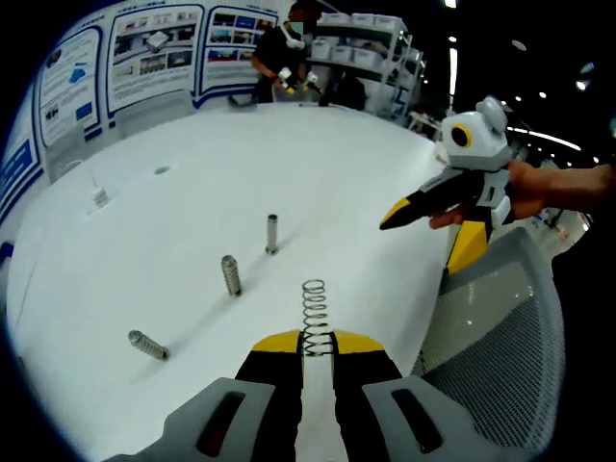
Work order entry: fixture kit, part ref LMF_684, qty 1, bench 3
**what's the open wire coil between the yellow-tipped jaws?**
It's a metal coil spring.

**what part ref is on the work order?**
LMF_684

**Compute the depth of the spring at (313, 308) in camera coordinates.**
The depth is 21.7 cm.

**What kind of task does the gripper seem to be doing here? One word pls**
Assembly

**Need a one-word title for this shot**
Workbench

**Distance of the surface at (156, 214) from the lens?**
The depth is 27.5 cm.

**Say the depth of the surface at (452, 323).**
Looks like 22.1 cm.

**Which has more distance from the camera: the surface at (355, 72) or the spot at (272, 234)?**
the surface at (355, 72)

